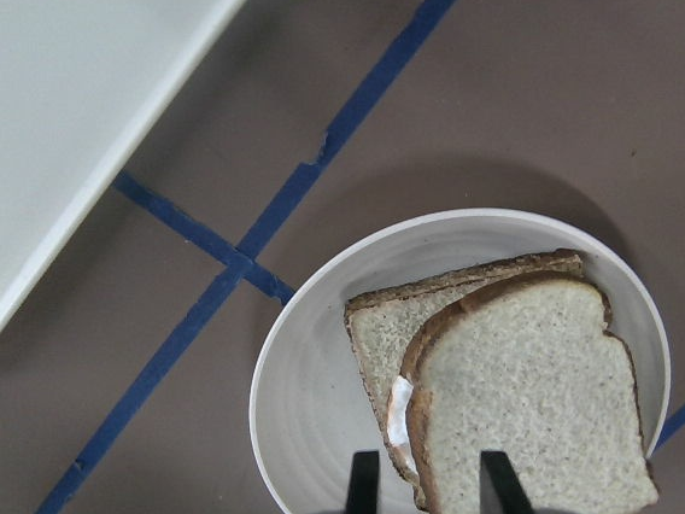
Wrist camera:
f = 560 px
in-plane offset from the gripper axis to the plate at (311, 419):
2.0 inches left; 0.9 inches down
